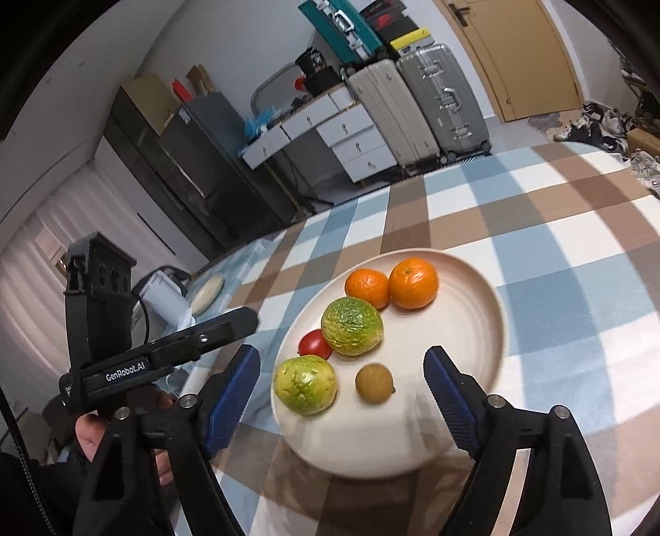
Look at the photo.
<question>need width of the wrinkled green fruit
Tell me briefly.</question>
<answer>About 5 centimeters.</answer>
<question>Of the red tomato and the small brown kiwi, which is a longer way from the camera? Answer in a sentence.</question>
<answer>The red tomato is the more distant one.</answer>
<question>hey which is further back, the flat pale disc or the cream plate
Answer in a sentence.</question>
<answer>The flat pale disc is farther.</answer>
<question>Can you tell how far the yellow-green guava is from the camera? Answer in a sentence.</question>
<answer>I'd say 17 centimeters.</answer>
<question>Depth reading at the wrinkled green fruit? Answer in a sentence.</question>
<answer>That's 19 centimeters.</answer>
